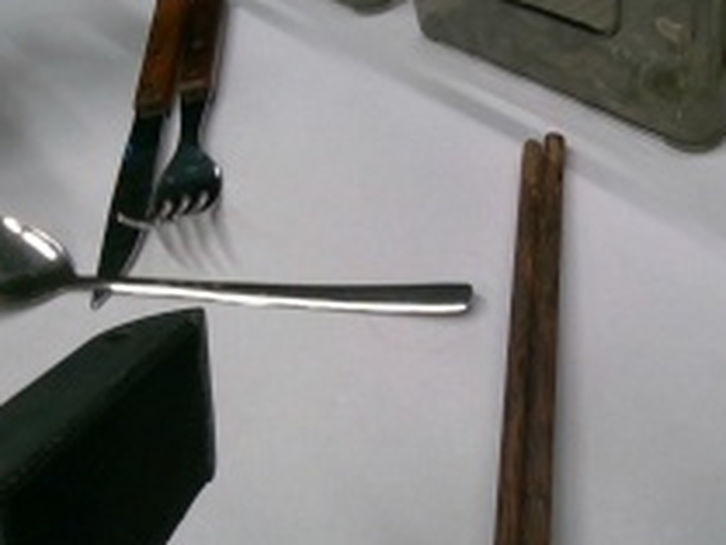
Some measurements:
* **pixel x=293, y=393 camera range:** 0.201 m
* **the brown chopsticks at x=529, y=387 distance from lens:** 0.176 m
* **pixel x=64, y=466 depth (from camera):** 0.068 m
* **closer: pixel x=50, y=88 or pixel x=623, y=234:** pixel x=623, y=234
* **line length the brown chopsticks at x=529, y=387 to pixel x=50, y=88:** 0.287 m
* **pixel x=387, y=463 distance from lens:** 0.178 m
